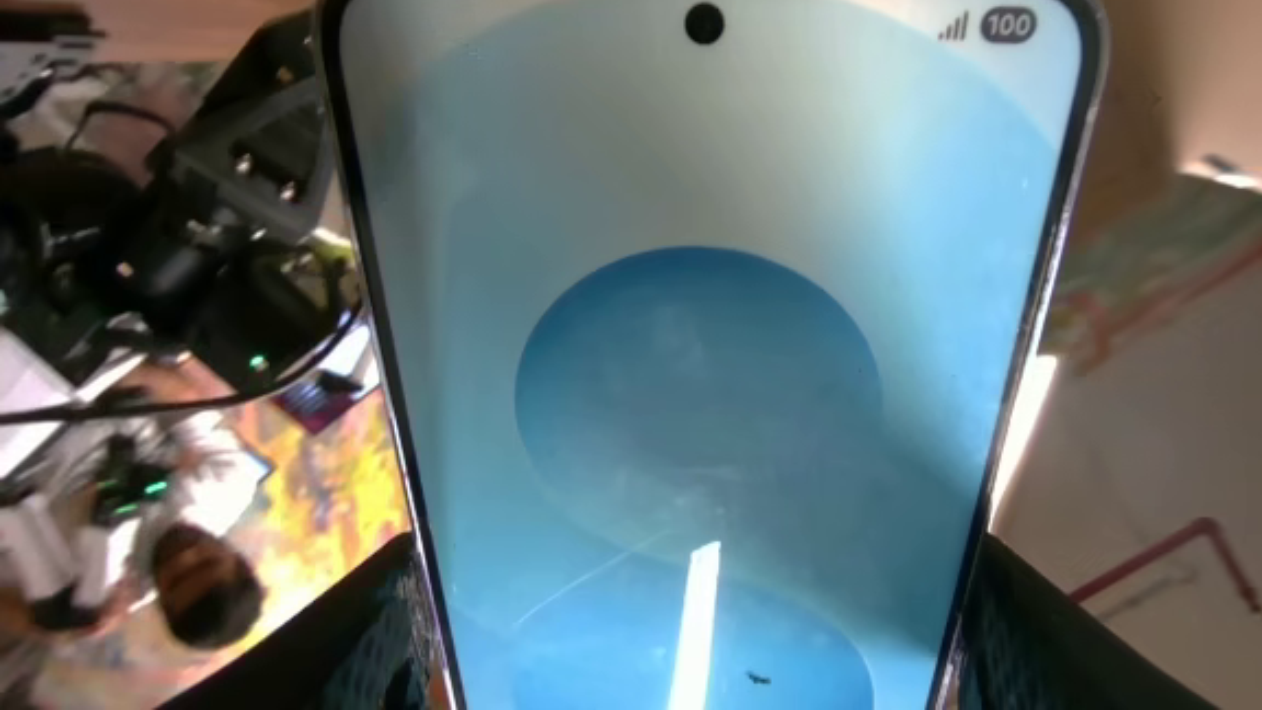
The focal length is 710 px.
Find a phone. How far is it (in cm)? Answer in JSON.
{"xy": [708, 163], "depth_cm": 7.2}
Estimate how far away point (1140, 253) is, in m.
2.62
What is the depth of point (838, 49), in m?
0.07
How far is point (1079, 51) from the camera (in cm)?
6.6
